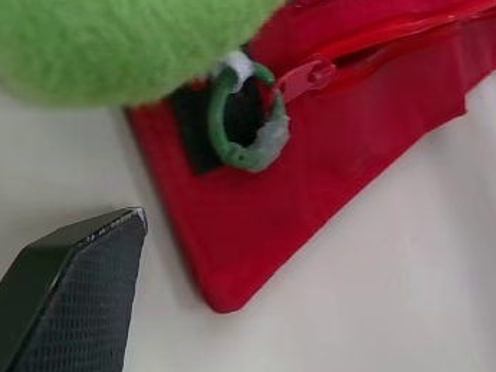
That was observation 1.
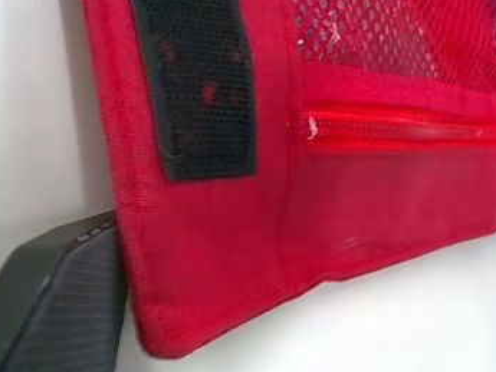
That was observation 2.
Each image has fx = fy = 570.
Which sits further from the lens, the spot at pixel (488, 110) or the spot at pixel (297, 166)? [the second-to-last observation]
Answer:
the spot at pixel (488, 110)
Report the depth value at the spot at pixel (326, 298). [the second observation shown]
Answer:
13.3 centimeters
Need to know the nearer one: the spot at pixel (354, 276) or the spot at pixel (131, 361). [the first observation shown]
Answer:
the spot at pixel (131, 361)
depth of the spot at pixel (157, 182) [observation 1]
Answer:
10.6 centimeters
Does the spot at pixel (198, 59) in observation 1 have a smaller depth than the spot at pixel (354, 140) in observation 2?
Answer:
yes
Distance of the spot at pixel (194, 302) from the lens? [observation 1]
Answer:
10.9 centimeters
